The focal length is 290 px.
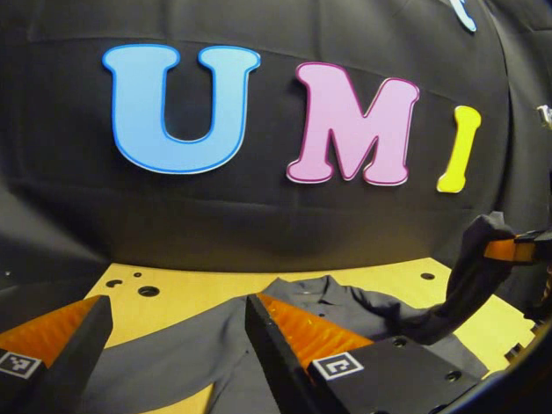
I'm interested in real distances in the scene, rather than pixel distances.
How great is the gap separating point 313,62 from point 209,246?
22.17 inches

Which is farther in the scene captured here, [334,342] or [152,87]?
[152,87]

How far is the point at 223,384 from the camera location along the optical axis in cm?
36.6

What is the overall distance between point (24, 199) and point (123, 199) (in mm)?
272

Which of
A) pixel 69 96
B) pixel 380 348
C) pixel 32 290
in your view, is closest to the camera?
pixel 380 348

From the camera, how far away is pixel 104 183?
1.780 feet

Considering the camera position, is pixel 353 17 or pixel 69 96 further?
pixel 353 17

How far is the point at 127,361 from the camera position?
36.2 centimetres

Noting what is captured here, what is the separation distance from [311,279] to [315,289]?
5.6 cm

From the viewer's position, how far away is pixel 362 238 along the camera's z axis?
797mm

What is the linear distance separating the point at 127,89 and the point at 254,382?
26.35 inches

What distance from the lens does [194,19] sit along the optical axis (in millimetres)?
449

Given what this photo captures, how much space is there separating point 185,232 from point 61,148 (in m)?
0.379

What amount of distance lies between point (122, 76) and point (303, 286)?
2.366 ft

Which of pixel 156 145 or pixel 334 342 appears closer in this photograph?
pixel 334 342

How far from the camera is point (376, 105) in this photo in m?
0.631

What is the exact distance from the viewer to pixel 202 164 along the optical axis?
0.582m

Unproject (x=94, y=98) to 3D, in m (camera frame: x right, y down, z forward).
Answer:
(-0.363, -0.255, 0.450)

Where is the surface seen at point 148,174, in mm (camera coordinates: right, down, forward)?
(-278, -79, 564)

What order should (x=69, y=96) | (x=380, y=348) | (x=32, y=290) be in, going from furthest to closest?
1. (x=32, y=290)
2. (x=69, y=96)
3. (x=380, y=348)

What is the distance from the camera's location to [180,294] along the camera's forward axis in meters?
0.614

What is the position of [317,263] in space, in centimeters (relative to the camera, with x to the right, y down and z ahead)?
(12.9, 18.4, 80.5)

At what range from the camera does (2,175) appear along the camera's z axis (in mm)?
425
